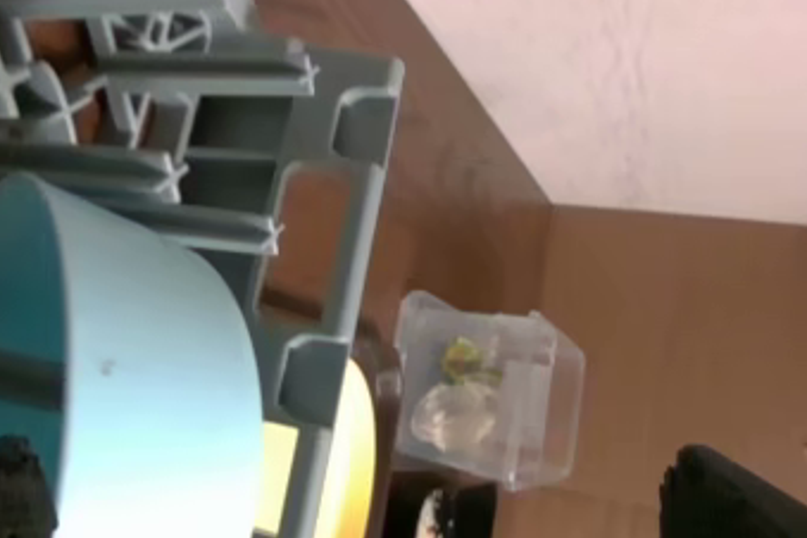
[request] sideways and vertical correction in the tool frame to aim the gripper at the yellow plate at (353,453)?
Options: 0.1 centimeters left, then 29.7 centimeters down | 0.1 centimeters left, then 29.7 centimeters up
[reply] 0.1 centimeters left, then 29.7 centimeters down
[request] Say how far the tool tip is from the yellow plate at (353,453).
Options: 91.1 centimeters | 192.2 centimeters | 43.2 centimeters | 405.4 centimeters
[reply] 43.2 centimeters
